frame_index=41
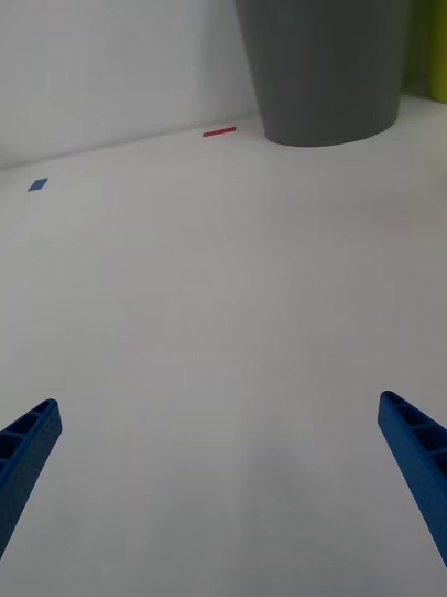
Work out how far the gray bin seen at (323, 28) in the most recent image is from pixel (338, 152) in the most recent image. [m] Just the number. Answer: 0.116
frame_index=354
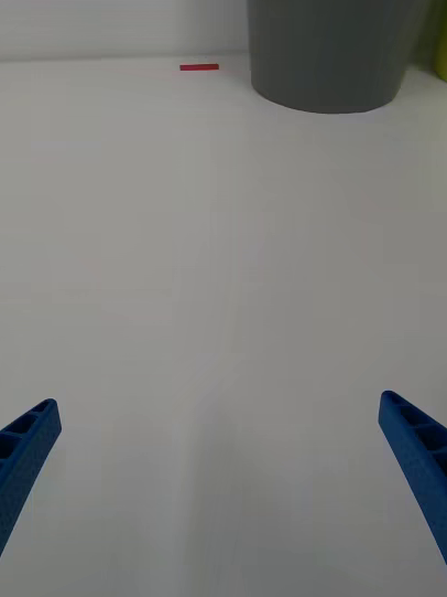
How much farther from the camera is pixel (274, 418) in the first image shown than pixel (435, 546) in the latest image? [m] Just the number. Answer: 0.042
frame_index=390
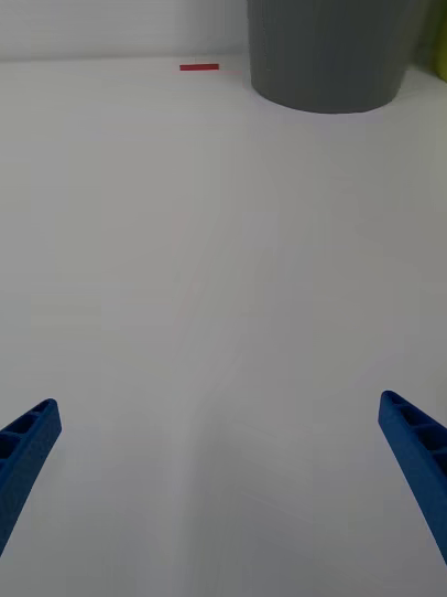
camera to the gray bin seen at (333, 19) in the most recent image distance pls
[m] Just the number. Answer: 0.349
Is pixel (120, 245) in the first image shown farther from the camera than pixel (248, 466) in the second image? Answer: yes
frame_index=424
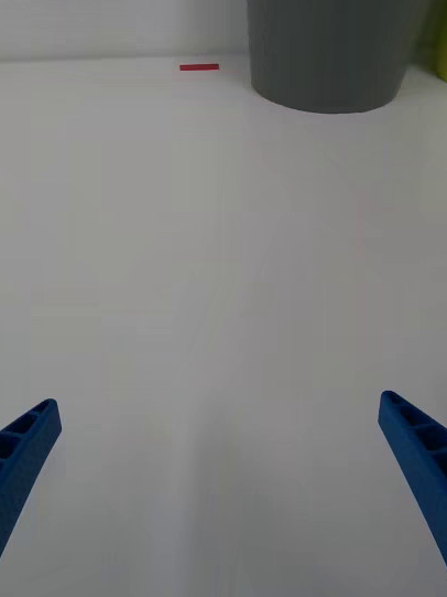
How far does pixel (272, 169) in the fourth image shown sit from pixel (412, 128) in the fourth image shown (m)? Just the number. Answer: 0.150
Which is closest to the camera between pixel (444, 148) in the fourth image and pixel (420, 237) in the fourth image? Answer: pixel (420, 237) in the fourth image
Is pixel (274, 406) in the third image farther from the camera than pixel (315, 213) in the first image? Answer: no
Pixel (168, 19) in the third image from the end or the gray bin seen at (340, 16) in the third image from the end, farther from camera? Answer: pixel (168, 19) in the third image from the end
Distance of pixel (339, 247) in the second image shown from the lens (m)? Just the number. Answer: 0.276
